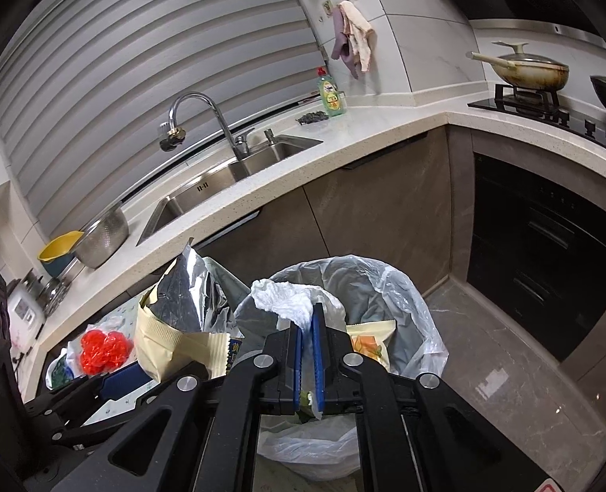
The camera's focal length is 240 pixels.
Please report the distance between the lens and the crumpled tissue at pixel (285, 301). Give it in millimetres. Reply in plain English.
Answer: In camera coordinates, the crumpled tissue at pixel (285, 301) has a depth of 127 mm.
How much distance separates the camera from the lined bin at pixel (403, 301), in millimetres? Reply in plain English.
Answer: Relative to the camera, the lined bin at pixel (403, 301) sits at a depth of 267 mm.
What's the distance to point (167, 355) from the camera position, in millimetres? Reply in plain English.
Answer: The camera sees point (167, 355) at a depth of 113 mm.
Point (388, 236) is less than 1100 mm from camera, true? Reply YES or NO.
Answer: YES
How far away does point (450, 319) sit from the point where this was shot, in millimetres? Reply in plain English.
Answer: The camera is separated from point (450, 319) by 876 mm.
Give the depth of point (211, 189) relative to the camera. Give it in millimetres. Reply in plain English.
Answer: The distance from the camera to point (211, 189) is 911 mm.
Camera-to-point (465, 261) range, in millimetres? Reply in plain English.
Answer: Point (465, 261) is at a depth of 854 mm.
does point (359, 288) exceed 220 mm in distance from the camera
Reply YES or NO.
Answer: YES
